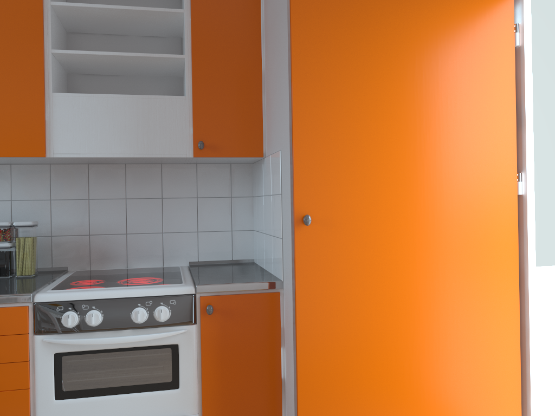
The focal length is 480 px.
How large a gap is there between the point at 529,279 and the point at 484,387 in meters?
0.45

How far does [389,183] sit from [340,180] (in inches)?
7.4

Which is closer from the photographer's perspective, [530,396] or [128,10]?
[530,396]

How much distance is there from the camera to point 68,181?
249cm

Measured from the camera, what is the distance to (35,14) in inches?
83.6

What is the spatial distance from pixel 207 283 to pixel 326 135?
0.77 m

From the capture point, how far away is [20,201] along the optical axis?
2.44 metres

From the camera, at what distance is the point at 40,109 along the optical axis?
2125 millimetres

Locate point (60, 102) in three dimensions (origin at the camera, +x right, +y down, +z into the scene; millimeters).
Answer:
(-908, -448, 2153)

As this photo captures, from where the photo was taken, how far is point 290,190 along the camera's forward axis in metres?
1.88

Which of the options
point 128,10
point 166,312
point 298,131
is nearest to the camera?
point 298,131

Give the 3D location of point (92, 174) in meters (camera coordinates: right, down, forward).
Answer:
(-0.89, -0.15, 2.51)

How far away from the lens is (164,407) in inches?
75.6

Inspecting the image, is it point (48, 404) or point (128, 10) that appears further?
point (128, 10)

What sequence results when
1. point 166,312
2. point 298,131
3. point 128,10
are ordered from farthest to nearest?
point 128,10
point 166,312
point 298,131

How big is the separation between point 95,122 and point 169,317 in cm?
95

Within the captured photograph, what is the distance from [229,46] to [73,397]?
166 centimetres

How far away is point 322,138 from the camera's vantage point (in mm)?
1779

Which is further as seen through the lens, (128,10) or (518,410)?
(128,10)

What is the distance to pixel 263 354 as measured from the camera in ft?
6.56

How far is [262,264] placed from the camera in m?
2.43

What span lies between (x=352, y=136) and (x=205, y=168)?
106 centimetres

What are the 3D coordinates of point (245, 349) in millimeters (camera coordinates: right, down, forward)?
(-73, 605, 1984)
